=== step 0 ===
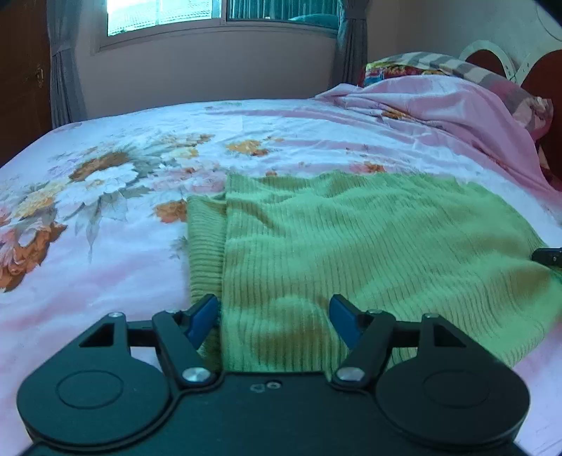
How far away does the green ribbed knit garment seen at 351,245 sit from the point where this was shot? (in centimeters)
approximately 19.8 centimetres
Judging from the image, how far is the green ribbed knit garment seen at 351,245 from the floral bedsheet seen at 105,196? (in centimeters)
approximately 28.3 centimetres
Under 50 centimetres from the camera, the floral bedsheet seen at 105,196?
yep
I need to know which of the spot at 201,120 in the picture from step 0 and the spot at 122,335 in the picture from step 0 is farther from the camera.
the spot at 201,120 in the picture from step 0
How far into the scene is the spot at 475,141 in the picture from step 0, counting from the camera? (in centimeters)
approximately 48.2 centimetres
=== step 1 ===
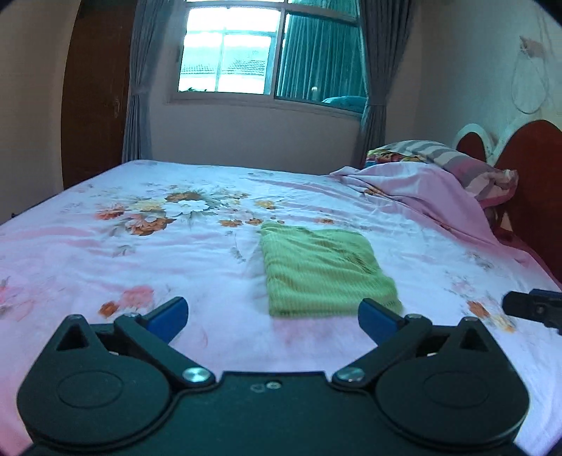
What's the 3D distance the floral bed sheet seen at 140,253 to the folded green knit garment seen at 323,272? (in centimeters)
approximately 34.4 centimetres
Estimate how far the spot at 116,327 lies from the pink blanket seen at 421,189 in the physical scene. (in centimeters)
approximately 97.9 centimetres
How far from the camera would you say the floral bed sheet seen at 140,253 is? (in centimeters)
approximately 45.9 centimetres
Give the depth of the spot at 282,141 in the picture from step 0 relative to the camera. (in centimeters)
approximately 43.1 centimetres
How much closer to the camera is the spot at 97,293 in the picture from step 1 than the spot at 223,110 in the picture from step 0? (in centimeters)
34.9 centimetres
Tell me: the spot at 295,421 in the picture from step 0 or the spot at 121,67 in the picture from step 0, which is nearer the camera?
the spot at 295,421 in the picture from step 0
